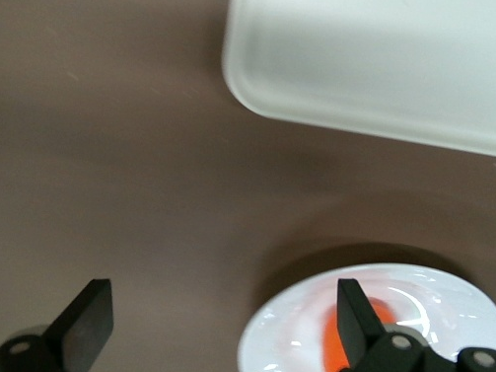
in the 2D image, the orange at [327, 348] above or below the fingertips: below
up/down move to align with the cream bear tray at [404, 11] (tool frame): up 5in
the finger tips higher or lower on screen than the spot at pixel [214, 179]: lower
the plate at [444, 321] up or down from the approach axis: down
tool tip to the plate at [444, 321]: 10in
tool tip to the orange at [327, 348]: 8in
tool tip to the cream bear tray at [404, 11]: 7in
